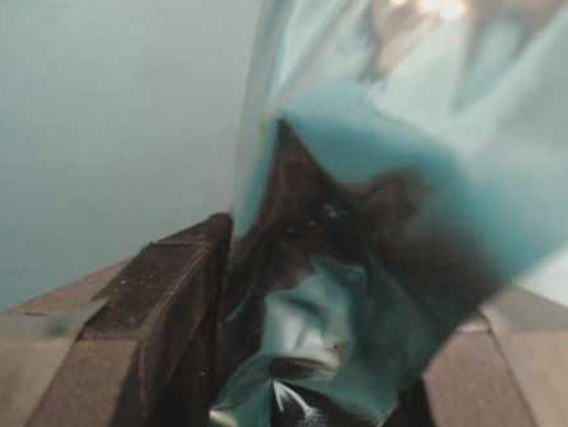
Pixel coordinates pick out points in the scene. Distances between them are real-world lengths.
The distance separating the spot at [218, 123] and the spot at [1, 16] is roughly 5.8 cm.
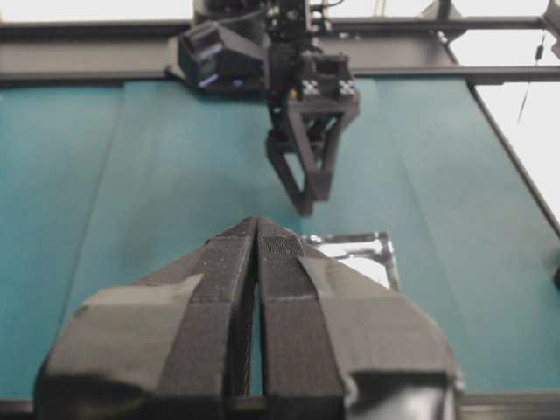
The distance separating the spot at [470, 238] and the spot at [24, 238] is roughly 39.9 cm.
